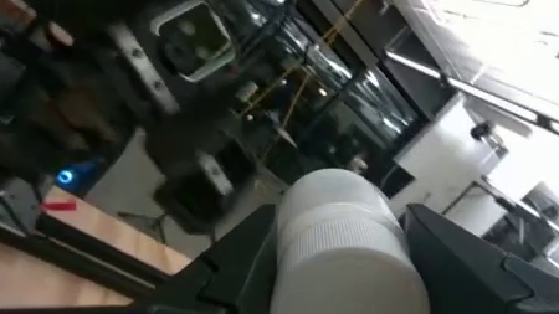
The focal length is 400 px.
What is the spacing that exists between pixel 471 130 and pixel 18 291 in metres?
4.44

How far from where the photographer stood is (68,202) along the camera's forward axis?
682mm

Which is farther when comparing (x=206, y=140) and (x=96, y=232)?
(x=96, y=232)

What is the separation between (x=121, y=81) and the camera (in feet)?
0.75

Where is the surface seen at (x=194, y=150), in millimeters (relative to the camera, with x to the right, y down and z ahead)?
(-48, -4, 237)

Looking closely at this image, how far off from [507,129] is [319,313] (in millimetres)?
4701

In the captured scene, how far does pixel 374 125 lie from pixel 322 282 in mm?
4703

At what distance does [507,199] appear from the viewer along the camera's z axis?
3939mm

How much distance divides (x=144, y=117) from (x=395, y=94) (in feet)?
15.25

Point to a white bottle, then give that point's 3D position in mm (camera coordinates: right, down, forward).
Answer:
(340,278), at (13, 25, 81)

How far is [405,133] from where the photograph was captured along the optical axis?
15.255 feet

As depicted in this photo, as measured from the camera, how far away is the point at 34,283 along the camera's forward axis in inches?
21.30

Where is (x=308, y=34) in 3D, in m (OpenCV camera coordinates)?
(0.320, -1.310, 4.291)

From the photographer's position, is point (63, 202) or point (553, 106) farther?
point (553, 106)

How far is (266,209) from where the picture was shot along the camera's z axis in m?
0.10

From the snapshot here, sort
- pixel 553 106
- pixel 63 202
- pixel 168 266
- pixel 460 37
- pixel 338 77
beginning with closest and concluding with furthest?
pixel 63 202 → pixel 168 266 → pixel 553 106 → pixel 460 37 → pixel 338 77

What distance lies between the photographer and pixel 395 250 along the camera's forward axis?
8.4 centimetres

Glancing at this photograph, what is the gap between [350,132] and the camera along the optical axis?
462.6cm
